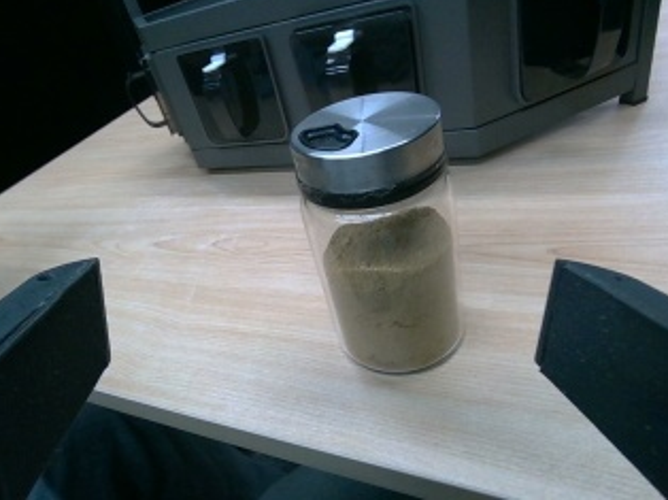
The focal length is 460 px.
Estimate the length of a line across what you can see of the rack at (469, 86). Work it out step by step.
Actual size ≈ 46.9 cm
Edges: (147, 79), (647, 79)
Size in the image = 647 - 147 = 500 px
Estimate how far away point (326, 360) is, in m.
0.27
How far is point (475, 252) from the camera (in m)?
0.31
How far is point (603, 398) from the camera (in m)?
0.08
